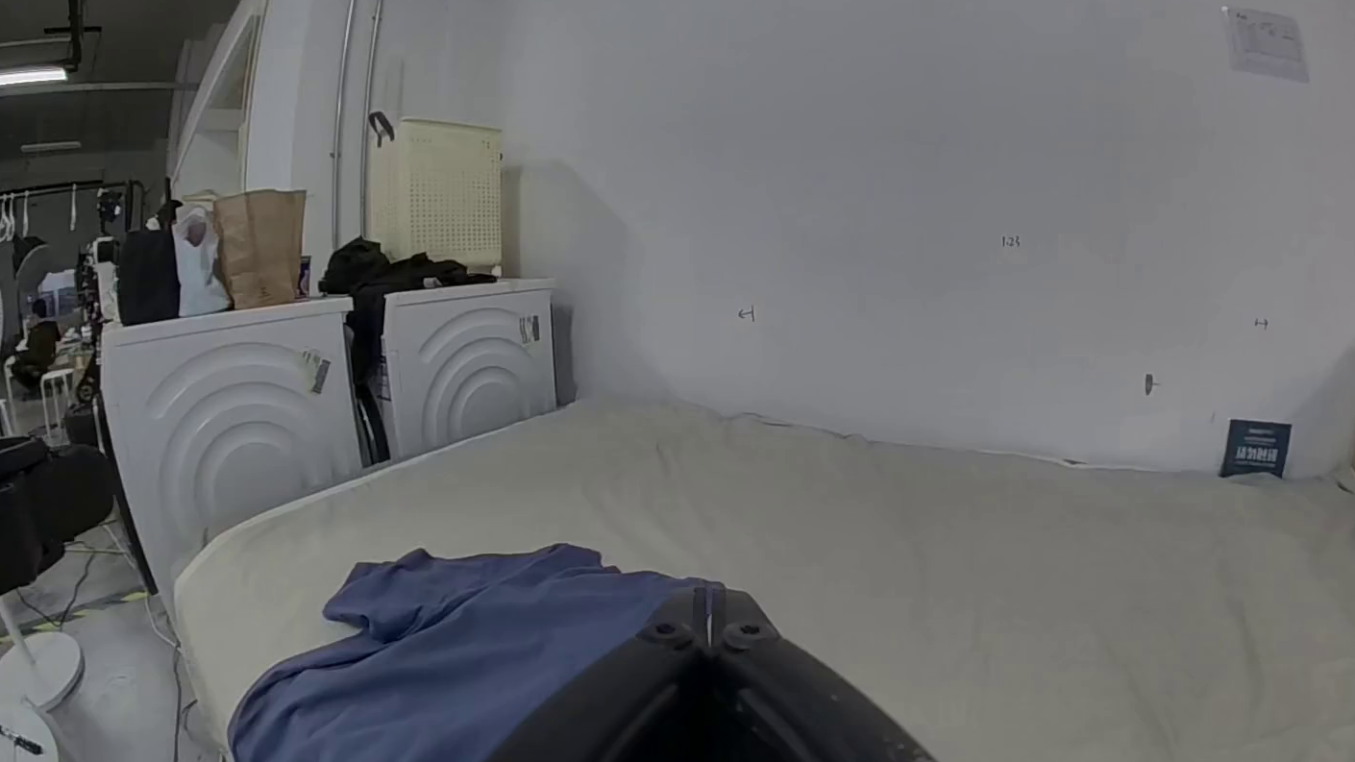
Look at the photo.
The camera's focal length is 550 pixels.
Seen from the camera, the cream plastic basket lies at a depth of 142.6 cm.
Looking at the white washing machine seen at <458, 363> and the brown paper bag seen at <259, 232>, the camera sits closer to the brown paper bag.
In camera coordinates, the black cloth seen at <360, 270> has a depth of 124.6 cm.
